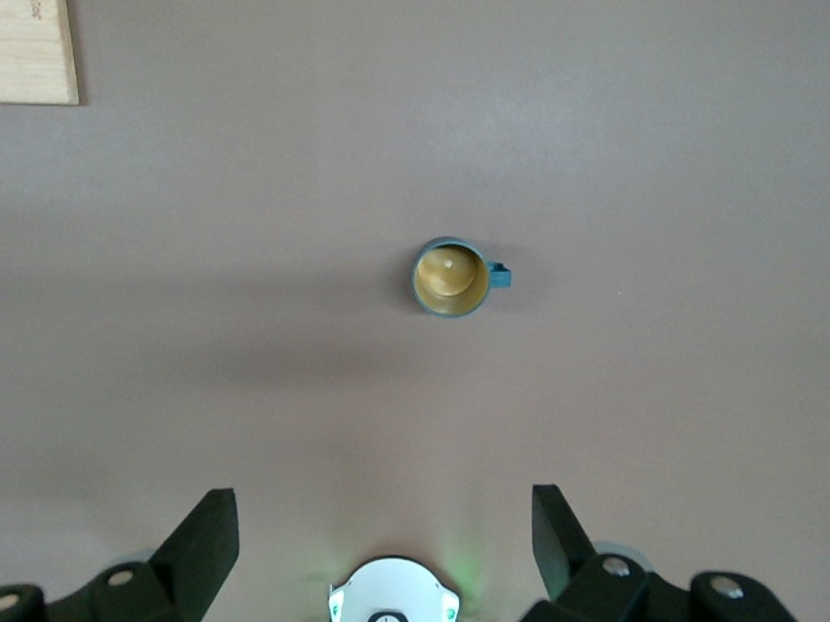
> If we moved the cutting board at (35,42) instead of the camera, which way sideways would it need to go to be horizontally centred in the photo?
right
> In the image, does the cup at (454,279) appear up or down from the cutting board at (35,42)?
down
> The cutting board at (35,42) is the target. Which way does the cup at (454,279) have to move in the image to reach it, right or left?
left
